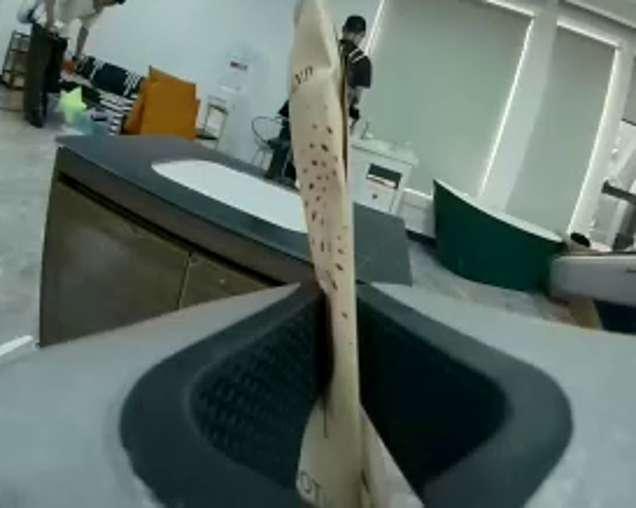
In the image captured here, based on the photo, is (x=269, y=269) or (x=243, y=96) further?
(x=243, y=96)

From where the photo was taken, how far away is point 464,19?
9.060ft

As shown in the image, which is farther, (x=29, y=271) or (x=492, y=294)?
(x=492, y=294)

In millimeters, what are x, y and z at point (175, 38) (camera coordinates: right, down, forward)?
(-1649, -2255, 3238)

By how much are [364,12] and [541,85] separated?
196.1cm

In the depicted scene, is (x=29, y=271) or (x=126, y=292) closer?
(x=126, y=292)

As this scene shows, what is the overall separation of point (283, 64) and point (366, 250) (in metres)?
3.07

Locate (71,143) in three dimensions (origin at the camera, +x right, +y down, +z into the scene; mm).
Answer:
(-567, -207, 693)

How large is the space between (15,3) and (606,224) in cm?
739.6

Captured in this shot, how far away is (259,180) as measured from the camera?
0.96 m

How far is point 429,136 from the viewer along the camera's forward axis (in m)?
3.23

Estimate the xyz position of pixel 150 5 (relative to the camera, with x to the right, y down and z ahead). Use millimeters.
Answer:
(-2047, -2685, 3154)

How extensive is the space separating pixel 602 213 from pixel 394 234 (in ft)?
12.48

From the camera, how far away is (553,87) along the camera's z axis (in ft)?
9.37

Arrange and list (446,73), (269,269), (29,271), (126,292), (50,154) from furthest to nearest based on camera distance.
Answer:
(446,73) > (50,154) > (29,271) > (126,292) > (269,269)

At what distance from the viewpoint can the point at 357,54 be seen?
2.29 m

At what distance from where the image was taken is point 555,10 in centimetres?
248.5

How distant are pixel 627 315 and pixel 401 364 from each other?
210 millimetres

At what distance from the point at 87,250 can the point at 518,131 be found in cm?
353.6

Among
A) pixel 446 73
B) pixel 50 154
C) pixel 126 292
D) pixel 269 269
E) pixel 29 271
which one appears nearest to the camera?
pixel 269 269

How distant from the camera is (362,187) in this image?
294.9 cm

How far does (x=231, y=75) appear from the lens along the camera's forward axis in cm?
311.8

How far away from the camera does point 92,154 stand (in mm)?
696
